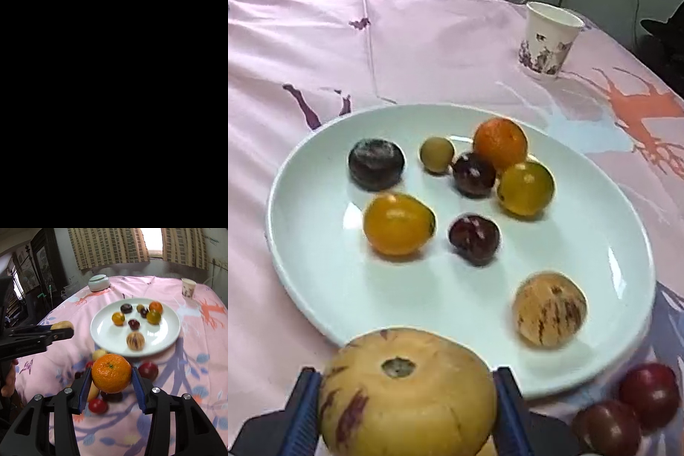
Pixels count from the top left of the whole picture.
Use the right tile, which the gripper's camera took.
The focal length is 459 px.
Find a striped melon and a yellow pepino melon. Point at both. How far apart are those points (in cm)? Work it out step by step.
Striped melon: at (548, 307), depth ≈ 23.3 cm
Yellow pepino melon: at (407, 406), depth ≈ 9.7 cm
Gap across the image ≈ 7.6 cm
Depth gap = 23.3 - 9.7 = 13.6 cm
Total distance = √(gap across the image² + depth gap²) = √(7.6² + 13.6²) = 15.6 cm
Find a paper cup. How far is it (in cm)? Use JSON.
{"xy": [548, 38], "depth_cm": 46.5}
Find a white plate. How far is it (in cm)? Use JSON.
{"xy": [314, 265], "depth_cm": 26.6}
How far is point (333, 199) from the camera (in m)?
0.310
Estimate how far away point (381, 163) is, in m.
0.316
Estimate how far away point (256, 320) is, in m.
0.250
